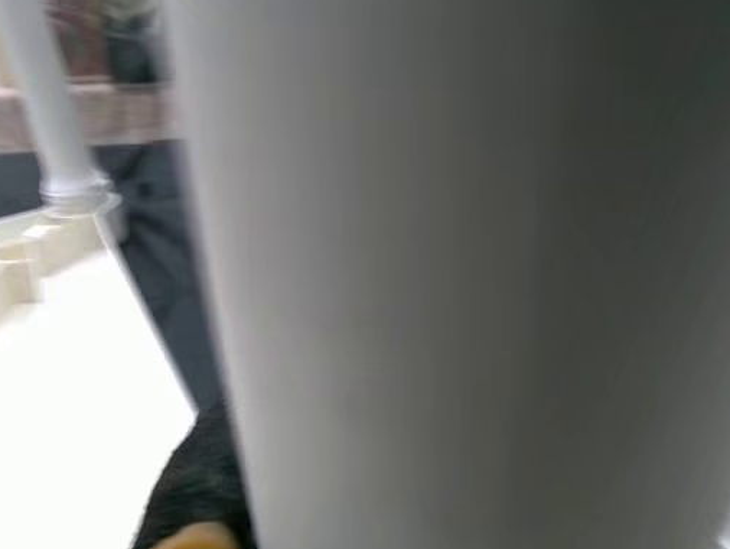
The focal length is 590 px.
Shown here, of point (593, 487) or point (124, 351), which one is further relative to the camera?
point (124, 351)

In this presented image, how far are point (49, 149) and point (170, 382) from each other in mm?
206

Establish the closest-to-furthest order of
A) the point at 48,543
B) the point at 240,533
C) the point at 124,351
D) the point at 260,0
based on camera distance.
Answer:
the point at 260,0, the point at 240,533, the point at 48,543, the point at 124,351

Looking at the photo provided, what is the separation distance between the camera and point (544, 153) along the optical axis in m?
0.042

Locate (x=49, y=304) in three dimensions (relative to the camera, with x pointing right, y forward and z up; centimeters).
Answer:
(-20.0, 36.7, -1.8)

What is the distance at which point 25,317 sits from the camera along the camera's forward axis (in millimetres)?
358

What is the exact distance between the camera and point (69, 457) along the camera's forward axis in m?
0.263

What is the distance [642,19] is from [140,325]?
341 millimetres

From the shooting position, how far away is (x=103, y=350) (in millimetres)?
325

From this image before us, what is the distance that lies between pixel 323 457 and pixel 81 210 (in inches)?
16.13

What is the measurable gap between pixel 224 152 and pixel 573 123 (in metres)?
0.028

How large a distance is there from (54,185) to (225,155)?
41.5 cm

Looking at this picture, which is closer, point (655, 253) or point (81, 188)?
point (655, 253)

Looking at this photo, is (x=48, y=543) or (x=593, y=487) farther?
(x=48, y=543)

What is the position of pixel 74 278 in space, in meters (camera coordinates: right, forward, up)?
(-0.194, 0.387, -0.002)

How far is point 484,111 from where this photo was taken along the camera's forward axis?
4.1 centimetres

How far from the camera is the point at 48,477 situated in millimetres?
254

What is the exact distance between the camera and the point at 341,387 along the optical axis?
5.3 centimetres

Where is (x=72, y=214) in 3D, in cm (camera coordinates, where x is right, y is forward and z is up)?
(-20.6, 40.8, 4.3)

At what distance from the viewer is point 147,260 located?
1.357 ft

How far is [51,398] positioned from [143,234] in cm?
17.8

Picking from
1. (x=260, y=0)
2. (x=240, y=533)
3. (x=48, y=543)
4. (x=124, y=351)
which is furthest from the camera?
(x=124, y=351)

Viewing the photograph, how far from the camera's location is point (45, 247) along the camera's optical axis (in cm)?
39.9
